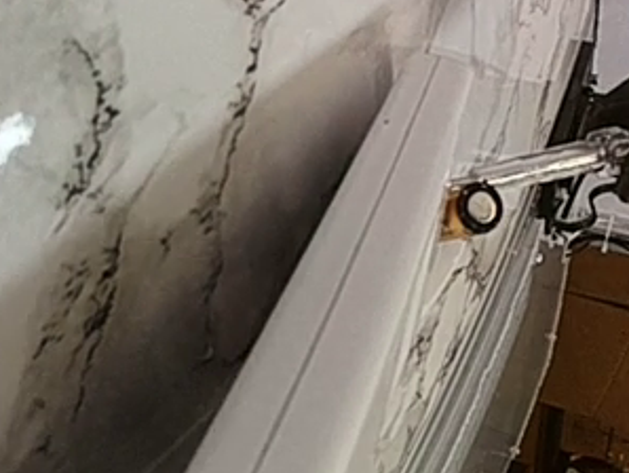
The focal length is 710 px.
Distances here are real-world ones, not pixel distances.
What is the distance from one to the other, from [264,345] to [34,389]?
0.094 feet

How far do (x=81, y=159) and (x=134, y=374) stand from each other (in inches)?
1.36

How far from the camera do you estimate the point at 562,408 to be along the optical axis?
267.2 cm

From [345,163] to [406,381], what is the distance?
0.116 meters

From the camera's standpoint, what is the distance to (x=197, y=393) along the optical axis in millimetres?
116

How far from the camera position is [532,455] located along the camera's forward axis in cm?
290.3

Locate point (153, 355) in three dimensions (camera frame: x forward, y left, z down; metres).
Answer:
(0.102, 0.024, 0.018)

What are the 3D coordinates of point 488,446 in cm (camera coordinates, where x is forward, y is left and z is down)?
(53.3, -13.9, 16.3)

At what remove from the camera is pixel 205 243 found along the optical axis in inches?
4.27

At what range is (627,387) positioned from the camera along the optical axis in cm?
248.0

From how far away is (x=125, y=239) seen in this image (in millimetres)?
91

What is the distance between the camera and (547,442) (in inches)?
111.55

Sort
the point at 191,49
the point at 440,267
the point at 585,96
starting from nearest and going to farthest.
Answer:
the point at 191,49 → the point at 440,267 → the point at 585,96

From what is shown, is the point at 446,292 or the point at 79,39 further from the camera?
the point at 446,292

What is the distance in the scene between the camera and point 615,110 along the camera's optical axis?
0.551 feet

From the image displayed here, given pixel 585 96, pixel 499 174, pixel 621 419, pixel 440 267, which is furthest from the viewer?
pixel 621 419

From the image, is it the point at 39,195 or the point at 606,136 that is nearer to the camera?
the point at 39,195

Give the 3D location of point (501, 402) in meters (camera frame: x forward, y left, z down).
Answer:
(0.524, -0.144, 0.125)

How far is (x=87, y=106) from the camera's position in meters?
0.079

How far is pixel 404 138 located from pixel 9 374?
73 millimetres

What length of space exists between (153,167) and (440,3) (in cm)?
12.5

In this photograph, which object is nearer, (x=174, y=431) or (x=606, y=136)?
(x=174, y=431)

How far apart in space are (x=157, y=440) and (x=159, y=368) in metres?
0.013
